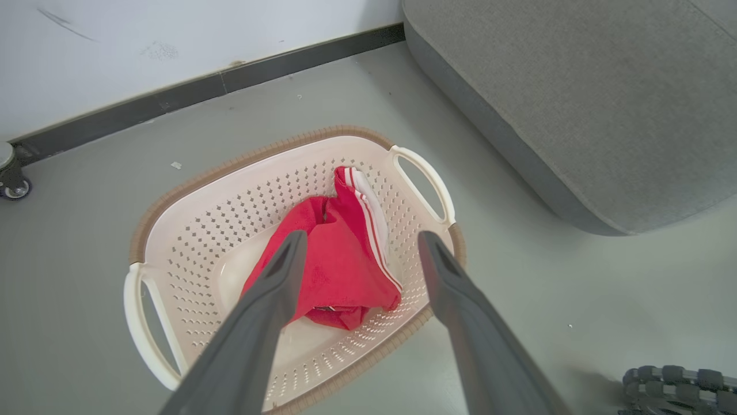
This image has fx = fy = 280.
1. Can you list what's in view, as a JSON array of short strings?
["laundry basket", "red fabric with white stripes", "grey upholstered furniture", "white wall", "dark baseboard", "grey floor", "caster wheel", "dark bumpy object", "gripper fingers"]
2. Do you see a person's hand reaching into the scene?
No, there isn't one.
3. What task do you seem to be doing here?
Handling laundry with a basket
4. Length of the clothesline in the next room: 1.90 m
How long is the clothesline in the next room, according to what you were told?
1.90 m
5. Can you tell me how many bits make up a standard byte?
Eight bits
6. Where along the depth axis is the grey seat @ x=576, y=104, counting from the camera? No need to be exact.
about 0.36 meters
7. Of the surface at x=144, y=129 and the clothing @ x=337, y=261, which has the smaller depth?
the clothing @ x=337, y=261
